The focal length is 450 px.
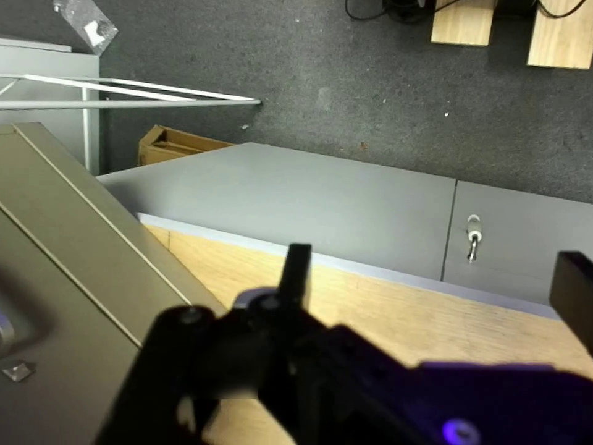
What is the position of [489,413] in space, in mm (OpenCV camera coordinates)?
(33, 33, 76)

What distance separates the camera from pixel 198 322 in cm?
11.0

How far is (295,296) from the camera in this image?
0.411 ft

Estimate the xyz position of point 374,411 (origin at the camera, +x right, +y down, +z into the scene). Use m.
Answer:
(0.013, 0.032, 0.076)

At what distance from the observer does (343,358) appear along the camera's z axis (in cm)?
8.8

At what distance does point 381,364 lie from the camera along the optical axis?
8.6cm

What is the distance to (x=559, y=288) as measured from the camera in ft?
0.484

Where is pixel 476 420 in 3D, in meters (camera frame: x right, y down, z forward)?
(0.028, 0.031, 0.069)

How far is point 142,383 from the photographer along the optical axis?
90mm

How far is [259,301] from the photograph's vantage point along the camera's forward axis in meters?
0.119

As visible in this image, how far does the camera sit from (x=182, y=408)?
3.31 inches

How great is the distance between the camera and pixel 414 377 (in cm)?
8.2
